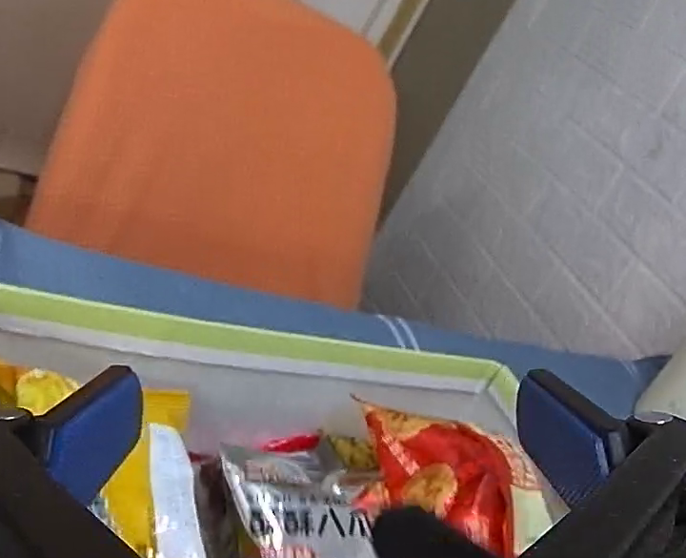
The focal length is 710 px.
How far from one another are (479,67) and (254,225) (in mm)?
583

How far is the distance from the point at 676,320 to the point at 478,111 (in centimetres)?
51.4

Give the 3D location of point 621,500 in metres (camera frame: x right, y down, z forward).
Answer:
(0.034, 0.028, 0.080)

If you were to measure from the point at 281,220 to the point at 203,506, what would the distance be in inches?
20.29

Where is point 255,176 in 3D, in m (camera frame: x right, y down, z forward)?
(-0.090, -0.105, 0.728)

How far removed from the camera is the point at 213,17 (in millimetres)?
656

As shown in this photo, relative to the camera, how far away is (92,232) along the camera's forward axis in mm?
667

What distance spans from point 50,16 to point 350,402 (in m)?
0.567

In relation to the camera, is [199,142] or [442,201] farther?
[442,201]

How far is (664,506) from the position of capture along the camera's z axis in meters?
0.079

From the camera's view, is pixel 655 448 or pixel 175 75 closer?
pixel 655 448

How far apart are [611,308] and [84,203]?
0.610 meters

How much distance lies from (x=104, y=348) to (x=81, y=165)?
42.1 cm

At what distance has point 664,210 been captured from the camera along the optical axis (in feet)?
2.555

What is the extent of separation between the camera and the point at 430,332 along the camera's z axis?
1.853 feet

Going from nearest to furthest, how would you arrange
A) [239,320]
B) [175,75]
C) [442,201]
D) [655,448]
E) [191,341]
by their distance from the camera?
[655,448] < [191,341] < [239,320] < [175,75] < [442,201]

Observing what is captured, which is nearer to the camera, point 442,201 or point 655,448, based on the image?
point 655,448

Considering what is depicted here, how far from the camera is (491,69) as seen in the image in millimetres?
1105

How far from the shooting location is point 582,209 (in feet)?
2.933

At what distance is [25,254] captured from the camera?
402 millimetres

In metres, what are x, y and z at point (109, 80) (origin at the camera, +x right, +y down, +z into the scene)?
(-0.221, -0.184, 0.627)

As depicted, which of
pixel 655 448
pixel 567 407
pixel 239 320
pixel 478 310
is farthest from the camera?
pixel 478 310

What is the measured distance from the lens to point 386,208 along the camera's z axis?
126.1 cm
